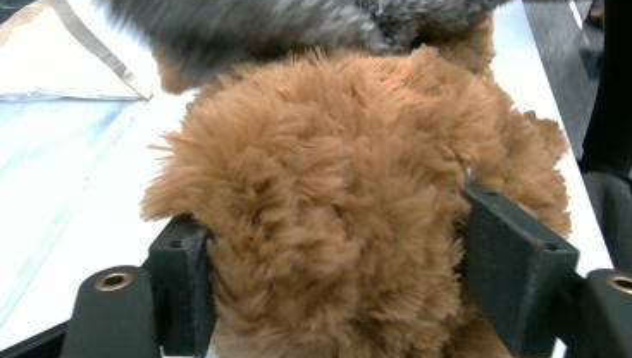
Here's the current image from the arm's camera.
Please determine whether the soft toy at (x=331, y=209) is closer to the camera than the surface at (x=310, y=40). Answer: Yes.
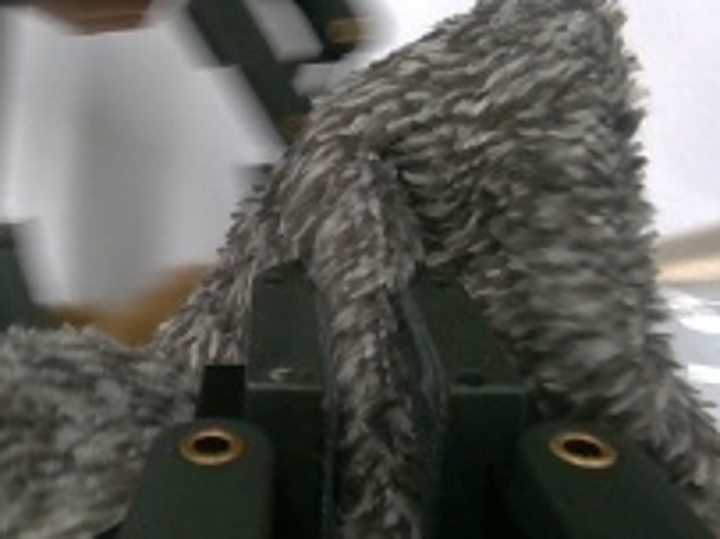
Please determine whether the surface at (x=494, y=86) is closer to the camera than the surface at (x=186, y=37). Answer: Yes.
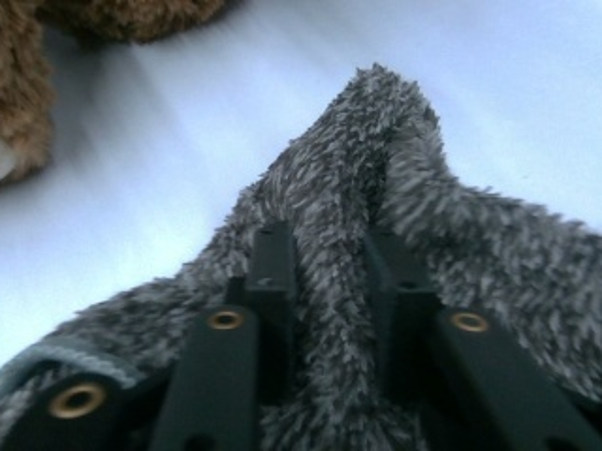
Please determine whether the grey cloth at (x=411, y=233) is closer to the camera than the surface at (x=315, y=404). Answer: No.
